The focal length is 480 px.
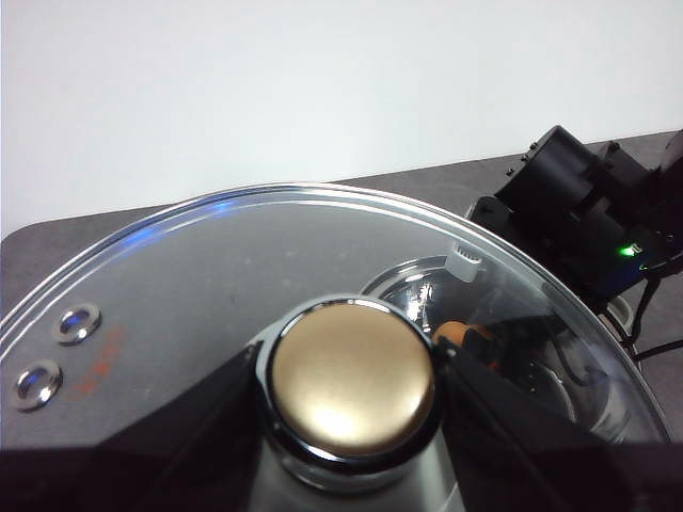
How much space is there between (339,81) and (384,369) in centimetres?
75.0

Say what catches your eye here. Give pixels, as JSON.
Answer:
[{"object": "potato", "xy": [456, 334]}, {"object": "glass lid", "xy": [204, 277]}]

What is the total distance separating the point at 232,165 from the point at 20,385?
0.717m

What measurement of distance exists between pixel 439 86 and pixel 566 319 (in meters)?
0.724

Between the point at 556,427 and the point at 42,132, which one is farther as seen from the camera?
the point at 42,132

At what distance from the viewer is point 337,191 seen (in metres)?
0.222

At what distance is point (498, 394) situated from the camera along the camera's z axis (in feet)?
0.316

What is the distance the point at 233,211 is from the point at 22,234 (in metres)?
0.764

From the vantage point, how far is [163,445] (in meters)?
0.079

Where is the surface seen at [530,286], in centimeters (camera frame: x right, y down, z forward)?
(7.4, 1.2, 19.8)

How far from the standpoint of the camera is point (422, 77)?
32.22 inches

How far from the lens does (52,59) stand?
673 mm

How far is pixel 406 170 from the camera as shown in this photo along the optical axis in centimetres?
93.1

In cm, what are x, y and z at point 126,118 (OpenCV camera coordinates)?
(-34.2, -21.1, 74.6)

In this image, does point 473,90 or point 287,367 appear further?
point 473,90

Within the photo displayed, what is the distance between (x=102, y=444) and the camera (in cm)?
7.3

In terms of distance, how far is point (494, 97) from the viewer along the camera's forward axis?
0.876 m

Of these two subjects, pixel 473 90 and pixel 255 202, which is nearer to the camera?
pixel 255 202
